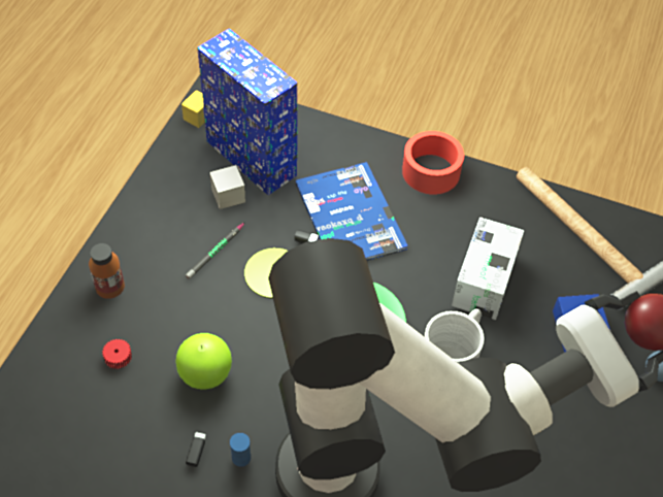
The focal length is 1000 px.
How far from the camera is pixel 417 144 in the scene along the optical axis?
163.5cm

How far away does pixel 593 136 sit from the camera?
8.483 ft

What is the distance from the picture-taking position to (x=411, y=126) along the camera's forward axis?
2.589m

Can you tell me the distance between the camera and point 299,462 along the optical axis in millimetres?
1147

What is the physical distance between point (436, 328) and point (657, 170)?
1344 mm

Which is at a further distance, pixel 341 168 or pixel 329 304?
pixel 341 168

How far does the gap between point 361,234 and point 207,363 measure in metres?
0.346

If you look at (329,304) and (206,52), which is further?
(206,52)

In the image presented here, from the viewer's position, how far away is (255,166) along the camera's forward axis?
1.582 metres

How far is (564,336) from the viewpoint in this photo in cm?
117.1

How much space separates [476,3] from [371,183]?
1.438 metres

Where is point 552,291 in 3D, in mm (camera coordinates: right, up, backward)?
(331, -64, -1515)

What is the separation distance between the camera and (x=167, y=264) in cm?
152.2

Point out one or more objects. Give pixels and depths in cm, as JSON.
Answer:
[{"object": "plug", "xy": [196, 450], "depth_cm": 133.0}, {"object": "hammer", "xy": [598, 241], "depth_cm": 154.2}, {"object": "cylinder", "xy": [240, 450], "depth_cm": 129.4}, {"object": "book", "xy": [352, 210], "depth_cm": 158.1}]

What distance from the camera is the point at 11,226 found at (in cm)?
236.2

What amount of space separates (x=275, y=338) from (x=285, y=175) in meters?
0.293

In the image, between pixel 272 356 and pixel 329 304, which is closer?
pixel 329 304

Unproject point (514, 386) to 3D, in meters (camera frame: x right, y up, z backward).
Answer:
(0.201, -0.152, -1.108)
